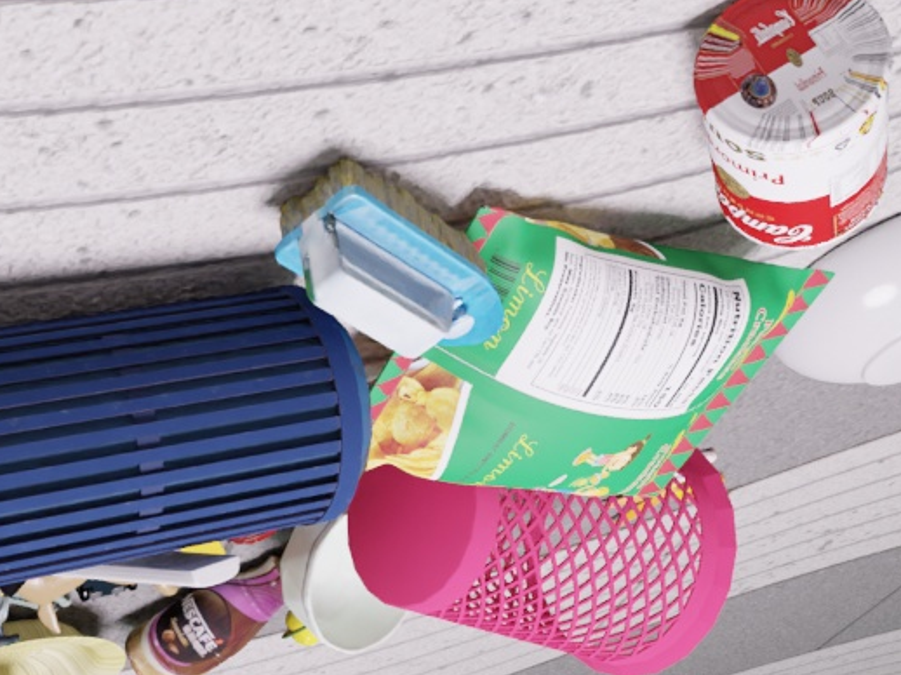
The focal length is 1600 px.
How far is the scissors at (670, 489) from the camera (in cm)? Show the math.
Edges: (610, 515), (719, 455)
Physical size parallel to the image plane ≈ 10.5 cm
Size in pixels = sqrt((719 - 610)^2 + (515 - 455)^2) = 124 px
Distance from the camera = focal length * physical size / size in pixels = 1600 * 10.5 / 124 = 135.5 cm
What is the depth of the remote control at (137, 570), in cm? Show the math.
Edges: (56, 574), (238, 574)
Physical size parallel to the image plane ≈ 9.7 cm
Size in pixels = 238 - 56 = 182 px
Distance from the camera = focal length * physical size / size in pixels = 1600 * 9.7 / 182 = 85.3 cm
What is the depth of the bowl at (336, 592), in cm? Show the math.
Edges: (296, 529), (371, 648)
Physical size parallel to the image plane ≈ 10.2 cm
Size in pixels = sqrt((371 - 296)^2 + (648 - 529)^2) = 141 px
Distance from the camera = focal length * physical size / size in pixels = 1600 * 10.2 / 141 = 115.7 cm
